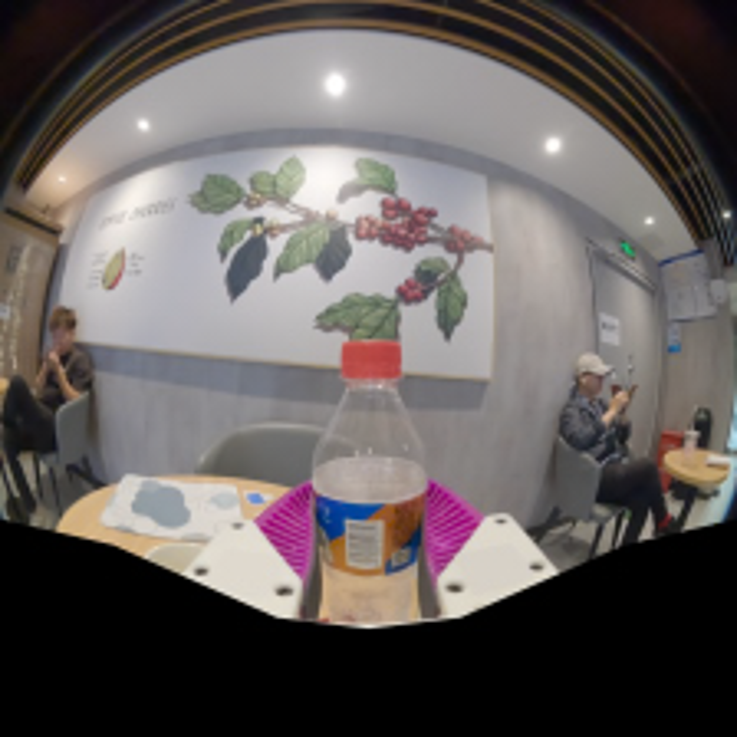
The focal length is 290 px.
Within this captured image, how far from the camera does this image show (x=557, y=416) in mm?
1471

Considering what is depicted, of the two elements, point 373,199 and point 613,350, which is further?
point 613,350

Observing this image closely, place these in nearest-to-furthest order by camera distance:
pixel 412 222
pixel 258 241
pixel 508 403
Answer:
pixel 258 241
pixel 412 222
pixel 508 403

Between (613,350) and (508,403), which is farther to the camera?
(613,350)

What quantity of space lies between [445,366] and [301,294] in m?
0.751

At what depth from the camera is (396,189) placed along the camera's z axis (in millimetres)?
1302

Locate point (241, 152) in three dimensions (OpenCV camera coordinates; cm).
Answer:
(-74.8, -126.3, 120.5)

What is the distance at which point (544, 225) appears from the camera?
145.7cm

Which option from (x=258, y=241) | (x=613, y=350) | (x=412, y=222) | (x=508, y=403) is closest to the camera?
(x=258, y=241)

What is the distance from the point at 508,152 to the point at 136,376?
266.4cm

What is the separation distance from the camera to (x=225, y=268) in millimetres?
1214

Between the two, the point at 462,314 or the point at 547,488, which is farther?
the point at 547,488

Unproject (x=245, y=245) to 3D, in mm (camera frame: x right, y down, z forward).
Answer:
(-602, -595, 1223)

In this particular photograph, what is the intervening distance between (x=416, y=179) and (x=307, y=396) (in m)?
1.282

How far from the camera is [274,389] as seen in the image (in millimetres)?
1299

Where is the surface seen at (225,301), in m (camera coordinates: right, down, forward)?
(-0.677, -0.312, 1.218)

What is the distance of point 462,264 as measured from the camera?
1.340m

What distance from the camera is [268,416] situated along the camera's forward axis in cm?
129.6

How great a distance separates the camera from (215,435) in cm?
126.8

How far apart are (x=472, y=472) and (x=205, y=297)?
163.0 cm

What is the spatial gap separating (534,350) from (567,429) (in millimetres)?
488

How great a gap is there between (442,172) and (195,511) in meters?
1.811

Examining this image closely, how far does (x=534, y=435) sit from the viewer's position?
1.450m
